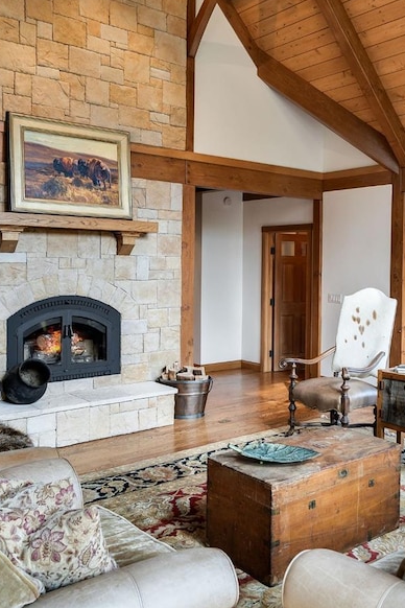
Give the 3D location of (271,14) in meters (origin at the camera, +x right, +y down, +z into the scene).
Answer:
(0.72, -3.00, 5.99)

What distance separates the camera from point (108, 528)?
8.08 feet

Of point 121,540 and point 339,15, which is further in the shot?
point 339,15

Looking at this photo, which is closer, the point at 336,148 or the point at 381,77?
the point at 381,77

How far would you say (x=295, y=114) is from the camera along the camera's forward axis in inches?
275

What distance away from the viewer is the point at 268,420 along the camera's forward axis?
226 inches

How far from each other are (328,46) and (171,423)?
158 inches

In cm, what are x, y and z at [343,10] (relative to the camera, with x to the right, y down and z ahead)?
(131, -272, 532)

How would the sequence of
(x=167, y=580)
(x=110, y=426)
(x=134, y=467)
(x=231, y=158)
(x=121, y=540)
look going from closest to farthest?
(x=167, y=580) → (x=121, y=540) → (x=134, y=467) → (x=110, y=426) → (x=231, y=158)

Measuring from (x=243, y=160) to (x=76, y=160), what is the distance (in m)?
2.04

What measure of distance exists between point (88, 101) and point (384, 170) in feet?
11.0

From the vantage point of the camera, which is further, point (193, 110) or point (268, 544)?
point (193, 110)

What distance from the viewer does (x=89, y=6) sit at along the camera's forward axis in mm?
5260

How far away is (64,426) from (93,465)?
62 centimetres

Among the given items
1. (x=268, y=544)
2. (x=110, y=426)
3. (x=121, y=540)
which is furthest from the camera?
(x=110, y=426)

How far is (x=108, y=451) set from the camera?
15.8 ft

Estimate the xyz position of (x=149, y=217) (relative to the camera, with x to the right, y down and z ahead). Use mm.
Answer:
(-503, -837, 5815)

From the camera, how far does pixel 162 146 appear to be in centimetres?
583

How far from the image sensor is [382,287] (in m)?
6.74

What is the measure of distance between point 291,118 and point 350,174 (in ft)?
3.18

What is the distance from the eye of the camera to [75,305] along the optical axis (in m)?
5.42

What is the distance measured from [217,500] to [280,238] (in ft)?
18.4

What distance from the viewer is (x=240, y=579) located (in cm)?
288
